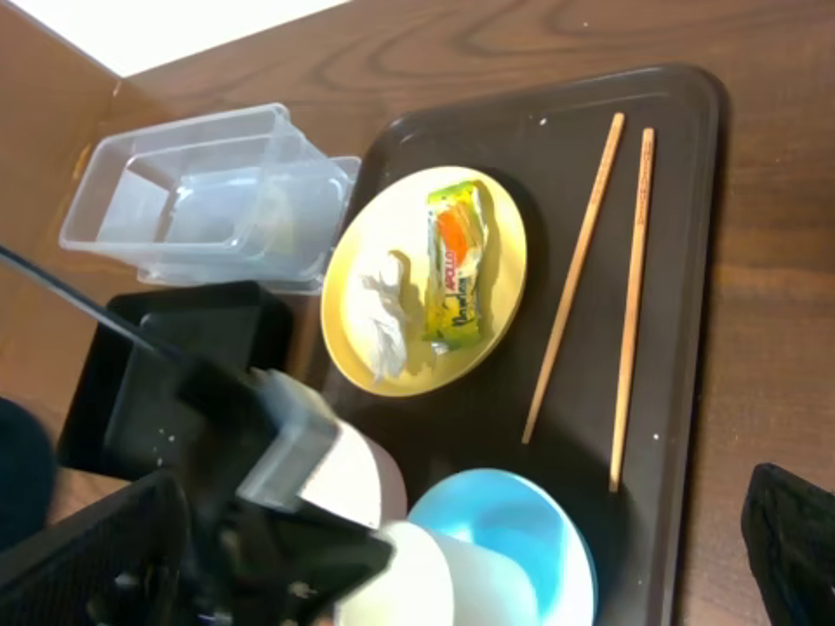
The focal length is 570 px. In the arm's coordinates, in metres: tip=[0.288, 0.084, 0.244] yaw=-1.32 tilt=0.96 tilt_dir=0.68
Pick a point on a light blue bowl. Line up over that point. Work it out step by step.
Light blue bowl: at (484, 506)
Going straight down, the gripper lands at: (705, 543)
Offset right in the picture ~ -0.111 m
Offset up in the picture ~ 0.021 m
Picture right, in the arm's axes = (cos(yaw), sin(yaw)) = (cos(-1.32), sin(-1.32)) = (0.248, -0.969)
Picture up, in the arm's axes = (-sin(yaw), cos(yaw)) = (0.969, 0.248)
Move = offset right * picture right + offset up * picture up = -0.111 * (0.248, -0.969) + 0.021 * (0.969, 0.248) = (-0.007, 0.113) m
Goal = tip + move = (0.288, 0.084) + (-0.007, 0.113) = (0.281, 0.197) m
Length of the move = sqrt((-0.007)**2 + 0.113**2) = 0.113 m
Lined up before the move (within 0.02 m)? 0.113 >= 0.02, so no
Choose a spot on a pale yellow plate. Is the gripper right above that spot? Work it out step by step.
Pale yellow plate: at (387, 228)
Going straight down, the gripper lands at: (705, 543)
Offset right in the picture ~ -0.206 m
Offset up in the picture ~ 0.246 m
Picture right, in the arm's axes = (cos(yaw), sin(yaw)) = (cos(-1.32), sin(-1.32)) = (0.248, -0.969)
Picture up, in the arm's axes = (-sin(yaw), cos(yaw)) = (0.969, 0.248)
Move = offset right * picture right + offset up * picture up = -0.206 * (0.248, -0.969) + 0.246 * (0.969, 0.248) = (0.187, 0.261) m
Goal = tip + move = (0.288, 0.084) + (0.187, 0.261) = (0.475, 0.345) m
Length of the move = sqrt(0.187**2 + 0.261**2) = 0.321 m
Lined up (within 0.02 m)? 0.321 >= 0.02, so no
